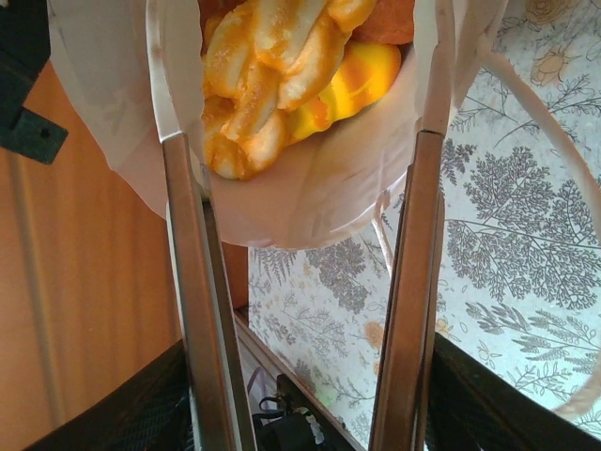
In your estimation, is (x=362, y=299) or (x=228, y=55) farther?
(x=362, y=299)

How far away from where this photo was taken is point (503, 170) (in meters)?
0.25

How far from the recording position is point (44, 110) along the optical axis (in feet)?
1.73

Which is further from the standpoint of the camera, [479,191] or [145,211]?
[145,211]

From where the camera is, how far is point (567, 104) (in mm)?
216

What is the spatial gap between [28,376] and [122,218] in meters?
0.29

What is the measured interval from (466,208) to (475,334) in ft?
0.33

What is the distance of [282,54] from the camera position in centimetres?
17.5

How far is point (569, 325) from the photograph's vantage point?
227 millimetres

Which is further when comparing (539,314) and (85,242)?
(85,242)

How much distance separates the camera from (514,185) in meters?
0.25

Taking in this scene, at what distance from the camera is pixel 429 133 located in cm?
9.2

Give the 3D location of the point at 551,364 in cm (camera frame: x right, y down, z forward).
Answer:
(16.4, 8.9, 23.8)

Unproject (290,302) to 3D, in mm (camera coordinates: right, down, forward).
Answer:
(-17, 109, 547)

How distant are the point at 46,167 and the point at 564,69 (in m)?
0.63

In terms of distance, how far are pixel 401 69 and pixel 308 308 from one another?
34.8 cm

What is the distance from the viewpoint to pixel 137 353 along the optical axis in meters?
0.67

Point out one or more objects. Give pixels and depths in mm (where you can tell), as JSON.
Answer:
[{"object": "paper bag", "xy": [319, 189]}, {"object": "bench", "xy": [525, 235], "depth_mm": 245}]
